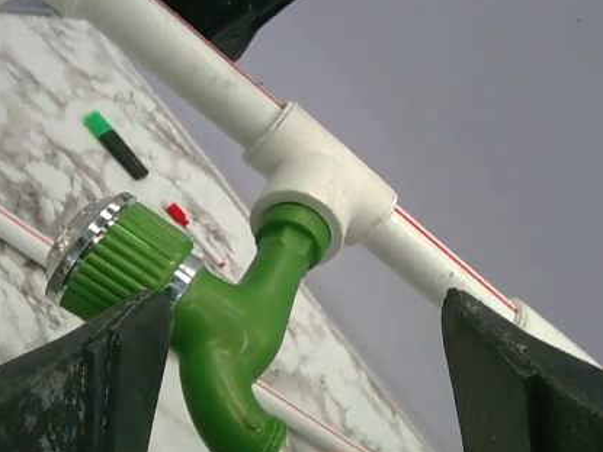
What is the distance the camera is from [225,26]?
9.68 inches

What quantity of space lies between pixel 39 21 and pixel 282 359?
579mm

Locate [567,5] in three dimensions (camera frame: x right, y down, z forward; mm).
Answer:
(278, -231, 580)

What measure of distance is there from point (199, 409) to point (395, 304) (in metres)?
0.654

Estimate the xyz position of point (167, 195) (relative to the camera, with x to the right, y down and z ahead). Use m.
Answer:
(-0.177, -0.041, 0.767)

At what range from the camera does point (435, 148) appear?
0.698m

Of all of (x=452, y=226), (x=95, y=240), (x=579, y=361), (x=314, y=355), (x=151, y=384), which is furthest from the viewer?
(x=314, y=355)

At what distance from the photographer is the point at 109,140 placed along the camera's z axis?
741mm

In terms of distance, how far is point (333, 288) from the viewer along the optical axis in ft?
2.736

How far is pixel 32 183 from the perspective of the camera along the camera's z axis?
636mm

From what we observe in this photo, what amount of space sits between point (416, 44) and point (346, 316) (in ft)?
1.279

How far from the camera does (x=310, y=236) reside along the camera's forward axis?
210 mm

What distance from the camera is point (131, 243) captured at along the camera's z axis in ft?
0.524

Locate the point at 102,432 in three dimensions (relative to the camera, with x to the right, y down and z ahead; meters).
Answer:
(-0.037, 0.038, 0.105)

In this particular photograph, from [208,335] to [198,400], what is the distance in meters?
0.018

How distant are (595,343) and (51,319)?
60.2cm

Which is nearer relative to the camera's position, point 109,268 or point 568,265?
point 109,268

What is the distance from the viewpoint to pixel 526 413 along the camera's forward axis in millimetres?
83

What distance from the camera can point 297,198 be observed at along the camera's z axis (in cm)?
21.3

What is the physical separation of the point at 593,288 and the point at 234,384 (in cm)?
60.4

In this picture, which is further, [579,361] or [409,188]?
[409,188]

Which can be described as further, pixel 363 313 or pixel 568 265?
pixel 363 313

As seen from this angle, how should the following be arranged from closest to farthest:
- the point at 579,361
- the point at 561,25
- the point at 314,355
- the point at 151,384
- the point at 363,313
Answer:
the point at 579,361 < the point at 151,384 < the point at 561,25 < the point at 314,355 < the point at 363,313
